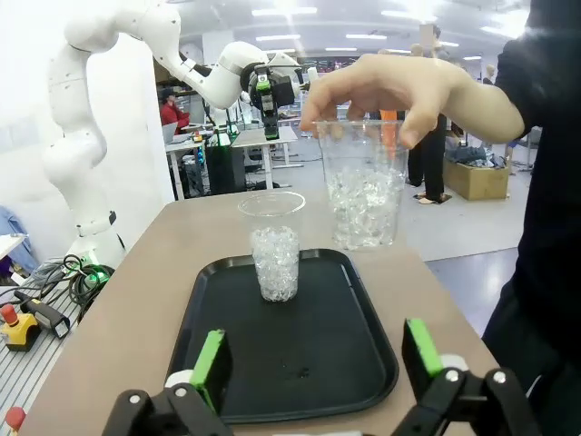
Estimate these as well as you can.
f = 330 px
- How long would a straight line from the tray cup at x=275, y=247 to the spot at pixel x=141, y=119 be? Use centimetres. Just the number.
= 163.0
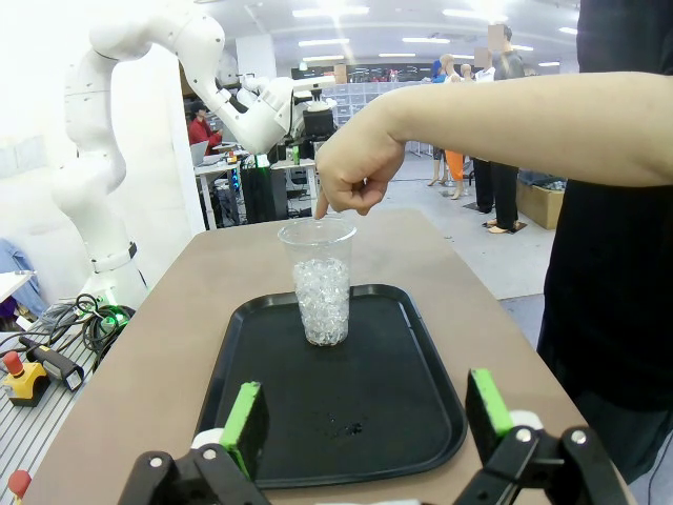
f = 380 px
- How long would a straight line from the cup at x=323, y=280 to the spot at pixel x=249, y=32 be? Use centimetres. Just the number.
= 604.8
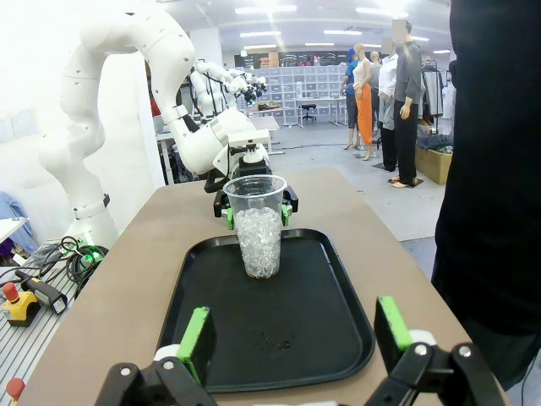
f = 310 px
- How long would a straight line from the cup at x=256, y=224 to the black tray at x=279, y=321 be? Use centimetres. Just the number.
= 13.6
